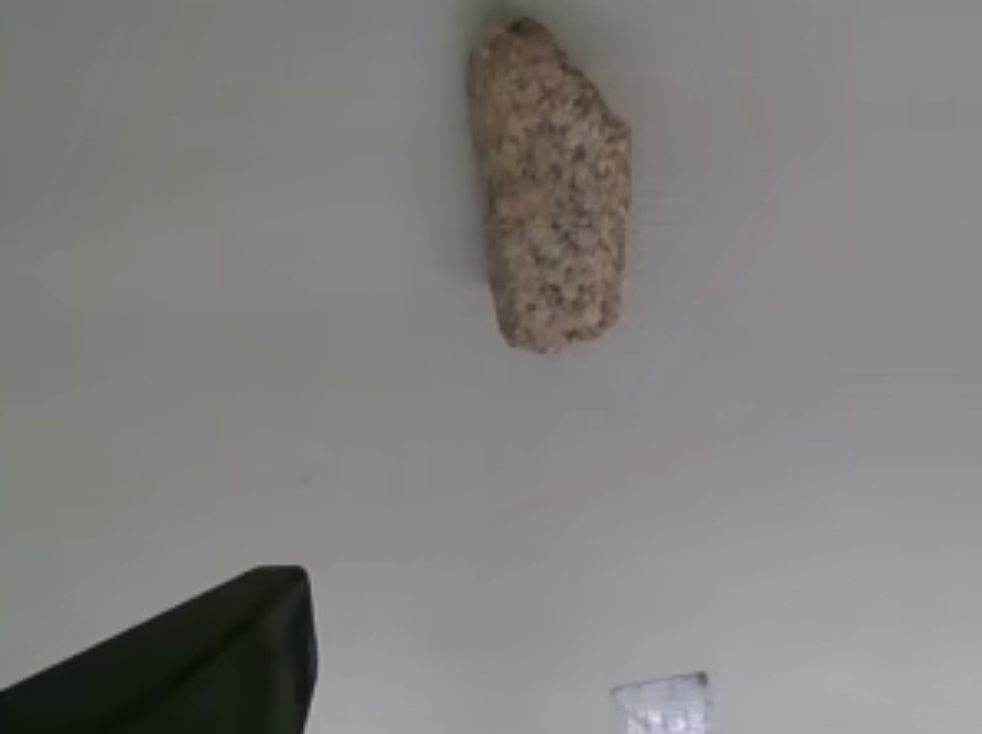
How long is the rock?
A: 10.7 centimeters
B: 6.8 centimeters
B
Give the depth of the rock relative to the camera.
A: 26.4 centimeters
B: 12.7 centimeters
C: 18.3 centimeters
A
